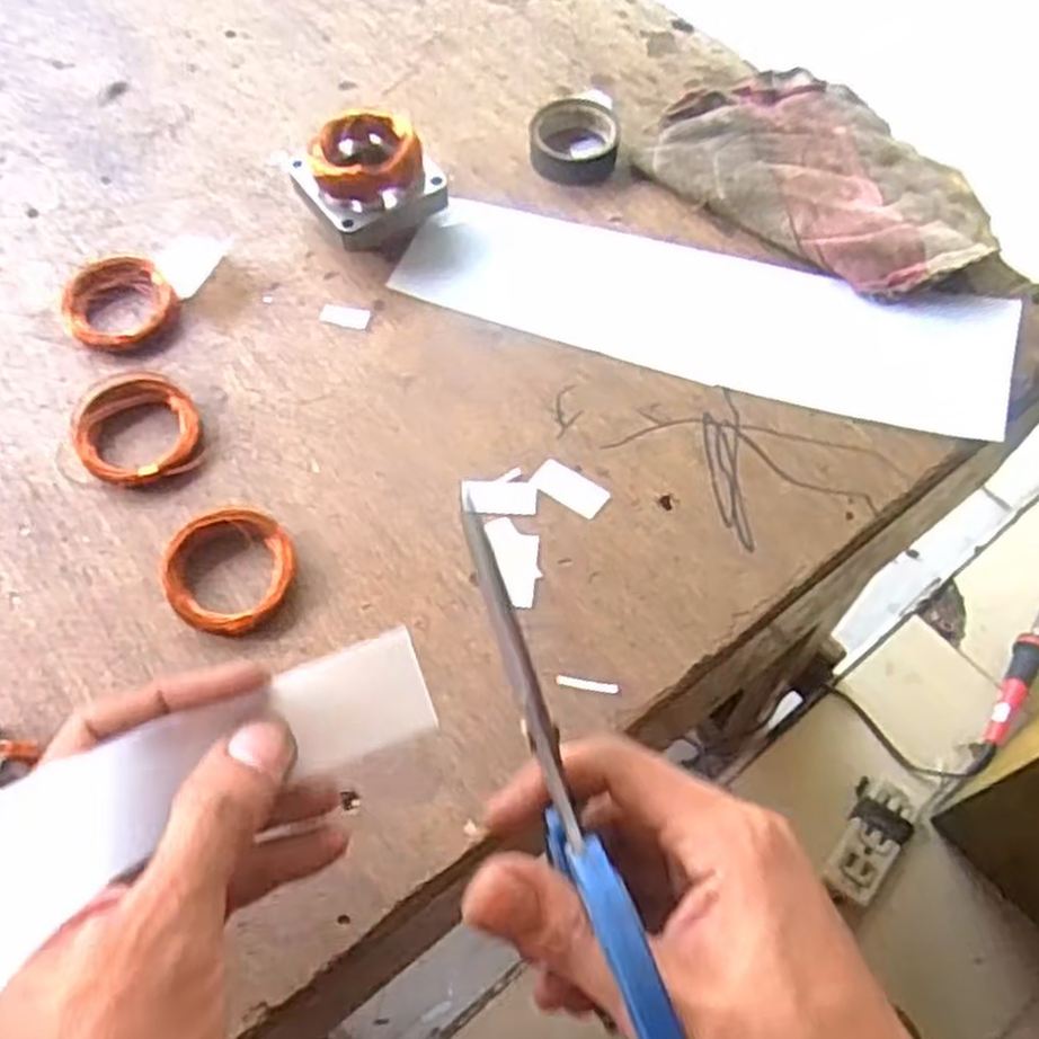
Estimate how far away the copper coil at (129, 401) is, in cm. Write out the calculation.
Opposite edges: (71, 430), (203, 430)
Actual span ≈ 5.7 cm
Apparent span = 203 − 71 = 132 px
Focal length ≈ 900 px
Depth = focal length × actual span ÷ apparent span = 900 × 5.7 ÷ 132 = 38.9 cm
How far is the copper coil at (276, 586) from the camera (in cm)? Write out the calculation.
Opposite edges: (161, 571), (296, 571)
Actual span ≈ 5.4 cm
Apparent span = 296 − 161 = 135 px
Depth = focal length × actual span ÷ apparent span = 900 × 5.4 ÷ 135 = 36.0 cm
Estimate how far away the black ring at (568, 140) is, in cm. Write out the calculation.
Opposite edges: (528, 140), (619, 140)
Actual span ≈ 4.8 cm
Apparent span = 619 − 528 = 91 px
Depth = focal length × actual span ÷ apparent span = 900 × 4.8 ÷ 91 = 47.5 cm
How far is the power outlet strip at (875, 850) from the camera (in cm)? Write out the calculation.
Opposite edges: (893, 784), (847, 902)
Actual span ≈ 10.7 cm
Apparent span = √((893 − 847)² + (902 − 784)²) = 127 px
Depth = focal length × actual span ÷ apparent span = 900 × 10.7 ÷ 127 = 75.8 cm
